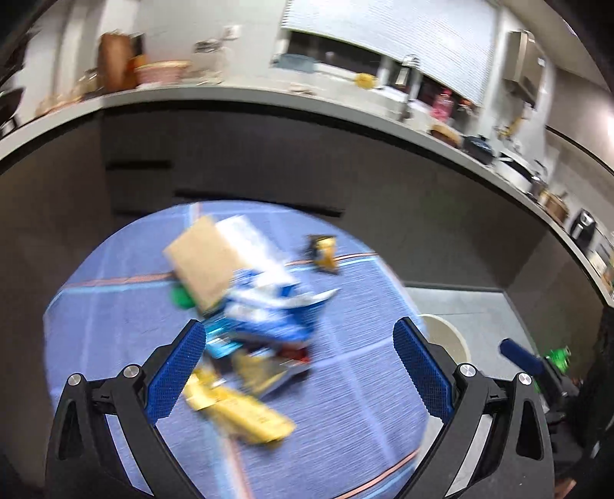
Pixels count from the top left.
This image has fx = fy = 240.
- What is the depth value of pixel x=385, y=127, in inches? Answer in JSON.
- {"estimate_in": 27.2}
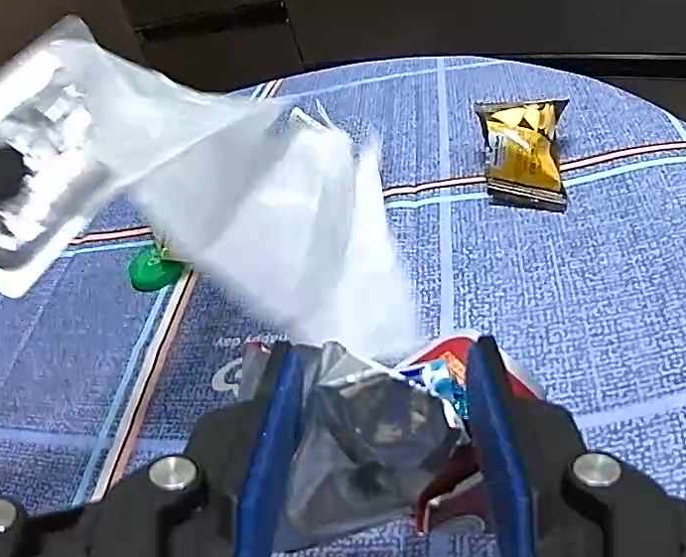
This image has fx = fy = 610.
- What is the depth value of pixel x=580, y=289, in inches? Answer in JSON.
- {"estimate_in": 10.6}
